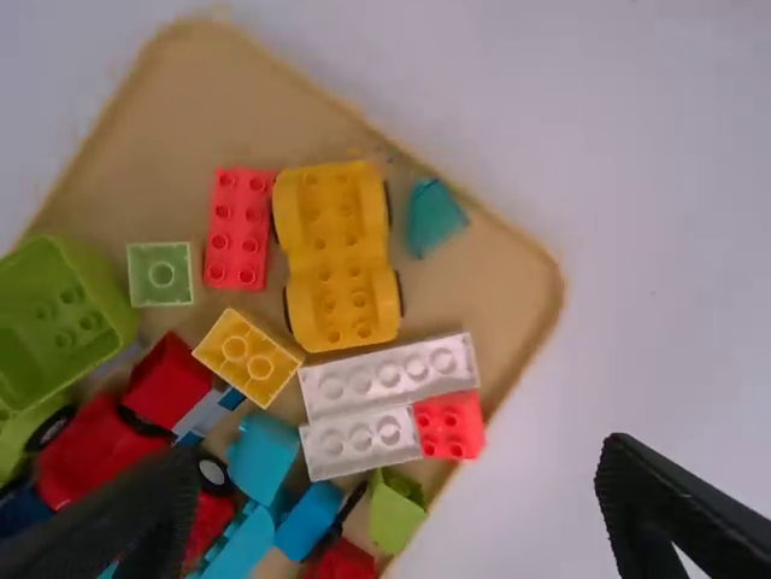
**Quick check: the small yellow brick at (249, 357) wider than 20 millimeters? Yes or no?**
Yes.

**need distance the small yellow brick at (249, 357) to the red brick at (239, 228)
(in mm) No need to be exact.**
71 millimeters.

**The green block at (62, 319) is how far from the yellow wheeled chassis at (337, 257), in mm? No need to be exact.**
149 millimeters.

